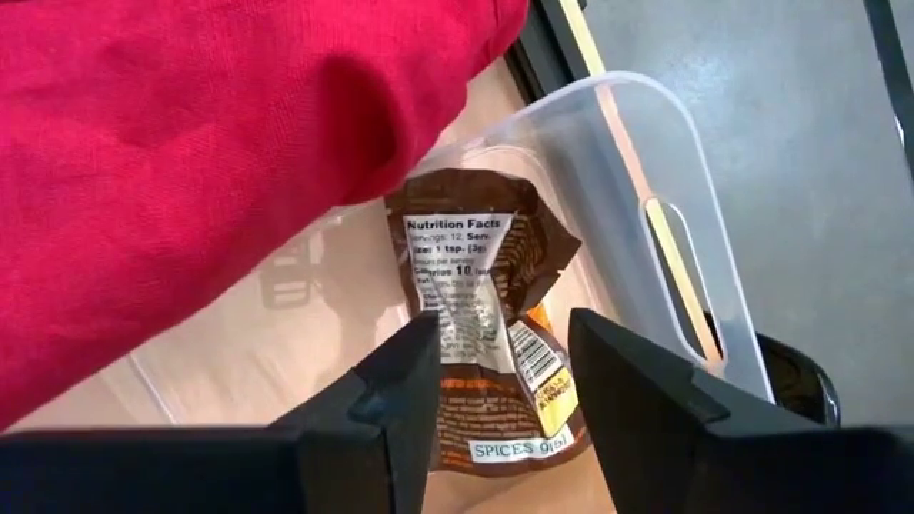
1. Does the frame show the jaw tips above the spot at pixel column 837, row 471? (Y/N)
Y
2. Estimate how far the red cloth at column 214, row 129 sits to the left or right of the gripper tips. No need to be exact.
2 inches to the left
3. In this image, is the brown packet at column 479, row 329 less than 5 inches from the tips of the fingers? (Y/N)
Y
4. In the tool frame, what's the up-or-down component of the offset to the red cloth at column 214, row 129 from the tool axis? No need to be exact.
2 inches up
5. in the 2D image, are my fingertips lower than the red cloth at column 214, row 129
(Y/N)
Y
